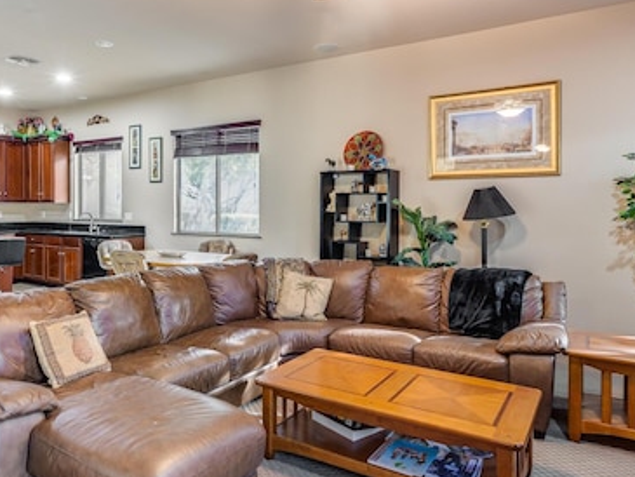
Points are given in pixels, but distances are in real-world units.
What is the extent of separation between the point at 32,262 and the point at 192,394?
6.85 meters

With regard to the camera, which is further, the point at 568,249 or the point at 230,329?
the point at 568,249

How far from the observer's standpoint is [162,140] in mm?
7136

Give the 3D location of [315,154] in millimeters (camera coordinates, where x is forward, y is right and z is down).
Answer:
(5993, -38, -953)

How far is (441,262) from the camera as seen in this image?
5274 mm

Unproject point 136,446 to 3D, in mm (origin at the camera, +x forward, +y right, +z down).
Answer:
(1882, -646, 735)

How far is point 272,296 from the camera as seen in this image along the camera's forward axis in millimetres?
4362

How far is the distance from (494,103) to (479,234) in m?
1.20

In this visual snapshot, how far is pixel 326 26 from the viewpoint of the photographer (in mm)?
4771

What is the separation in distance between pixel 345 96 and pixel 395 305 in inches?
101

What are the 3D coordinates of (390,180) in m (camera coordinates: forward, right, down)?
(5.42, 0.70, -0.59)

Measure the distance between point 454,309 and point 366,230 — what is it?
1.80 metres

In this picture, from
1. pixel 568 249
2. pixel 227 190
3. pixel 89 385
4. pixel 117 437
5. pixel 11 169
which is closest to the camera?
pixel 117 437

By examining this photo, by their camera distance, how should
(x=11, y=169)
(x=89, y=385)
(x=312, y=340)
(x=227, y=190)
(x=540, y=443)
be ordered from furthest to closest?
1. (x=11, y=169)
2. (x=227, y=190)
3. (x=312, y=340)
4. (x=540, y=443)
5. (x=89, y=385)

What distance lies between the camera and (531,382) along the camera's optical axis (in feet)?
10.7

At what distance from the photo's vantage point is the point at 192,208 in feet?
23.1

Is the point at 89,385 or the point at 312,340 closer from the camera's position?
the point at 89,385

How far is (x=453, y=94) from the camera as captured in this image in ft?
17.1

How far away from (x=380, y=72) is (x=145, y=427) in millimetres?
4503

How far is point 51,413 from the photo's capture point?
2128 mm

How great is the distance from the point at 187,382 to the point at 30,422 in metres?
0.97

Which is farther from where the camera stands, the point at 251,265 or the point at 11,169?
the point at 11,169

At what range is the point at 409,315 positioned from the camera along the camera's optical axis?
419 centimetres
